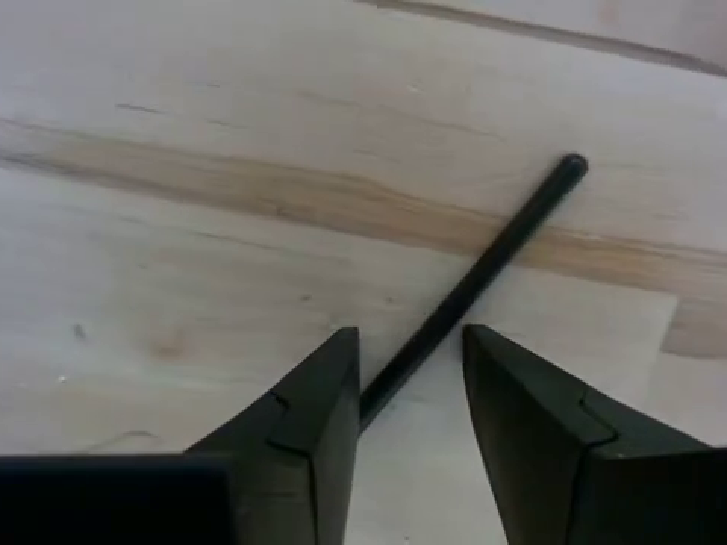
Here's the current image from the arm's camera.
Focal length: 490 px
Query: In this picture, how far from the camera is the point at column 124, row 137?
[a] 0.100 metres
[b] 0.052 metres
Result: a
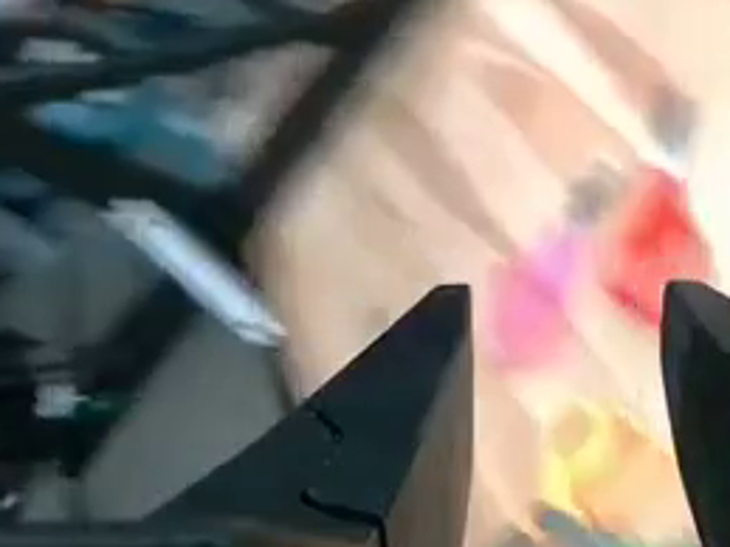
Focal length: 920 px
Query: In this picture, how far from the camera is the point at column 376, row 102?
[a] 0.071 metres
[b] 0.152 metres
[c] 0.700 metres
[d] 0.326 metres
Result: c
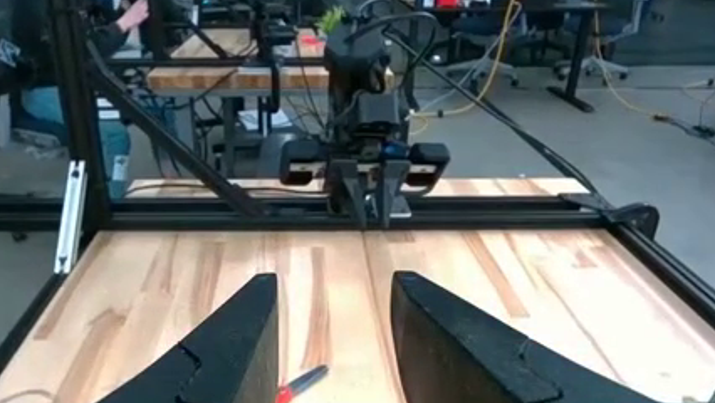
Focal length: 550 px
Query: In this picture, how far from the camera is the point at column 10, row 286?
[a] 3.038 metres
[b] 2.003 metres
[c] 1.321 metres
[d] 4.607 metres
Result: b
